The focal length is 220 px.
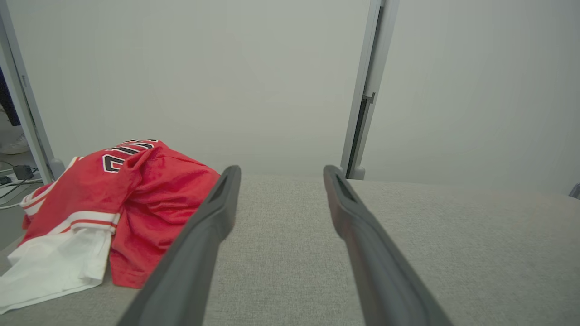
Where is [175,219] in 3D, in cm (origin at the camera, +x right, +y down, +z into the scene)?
(-13.2, 5.4, 24.7)

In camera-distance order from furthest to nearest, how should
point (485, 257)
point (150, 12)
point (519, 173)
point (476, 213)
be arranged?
1. point (519, 173)
2. point (150, 12)
3. point (476, 213)
4. point (485, 257)

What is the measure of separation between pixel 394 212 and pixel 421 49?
1.855 ft

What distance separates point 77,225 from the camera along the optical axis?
22.2cm

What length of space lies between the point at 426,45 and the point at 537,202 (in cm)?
50.2

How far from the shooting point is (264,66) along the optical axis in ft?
2.088

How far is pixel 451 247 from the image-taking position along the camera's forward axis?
0.964 ft

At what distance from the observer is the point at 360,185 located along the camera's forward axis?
1.505 feet

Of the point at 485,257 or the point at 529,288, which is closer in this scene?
the point at 529,288

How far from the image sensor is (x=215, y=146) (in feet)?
2.374

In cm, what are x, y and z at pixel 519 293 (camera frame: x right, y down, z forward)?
(26.3, 13.9, 23.6)

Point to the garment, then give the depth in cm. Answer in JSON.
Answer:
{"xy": [150, 199], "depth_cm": 25.4}

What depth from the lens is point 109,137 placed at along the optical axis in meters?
0.684

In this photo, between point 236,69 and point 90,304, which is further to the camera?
point 236,69

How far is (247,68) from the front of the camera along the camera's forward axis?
24.96 inches

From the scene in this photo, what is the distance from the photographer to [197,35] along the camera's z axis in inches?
23.19

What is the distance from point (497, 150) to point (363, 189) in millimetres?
730

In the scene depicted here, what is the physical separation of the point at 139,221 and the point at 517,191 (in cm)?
71.9
